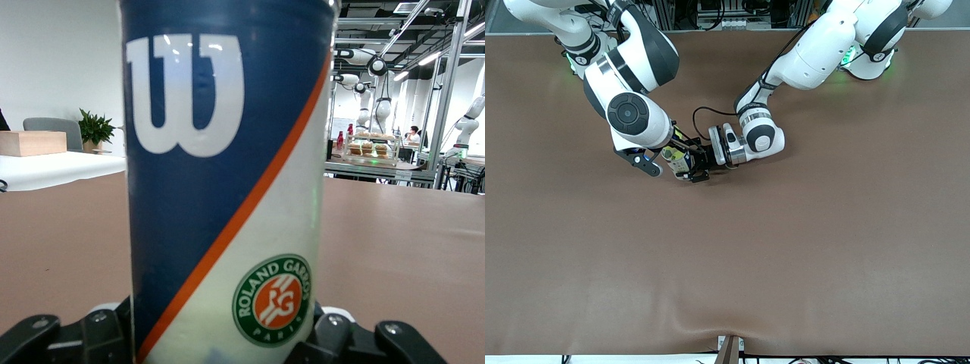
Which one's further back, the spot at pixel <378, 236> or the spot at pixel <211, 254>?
The spot at pixel <378, 236>
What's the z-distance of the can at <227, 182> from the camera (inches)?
Approx. 2.9 inches
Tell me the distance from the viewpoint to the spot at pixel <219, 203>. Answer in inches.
Approx. 2.9 inches
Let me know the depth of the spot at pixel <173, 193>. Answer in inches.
Approx. 3.0 inches
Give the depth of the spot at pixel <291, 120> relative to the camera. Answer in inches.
Approx. 3.0 inches
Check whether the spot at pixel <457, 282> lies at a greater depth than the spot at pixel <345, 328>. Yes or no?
Yes
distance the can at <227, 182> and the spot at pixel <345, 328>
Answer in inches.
Approx. 3.1 inches
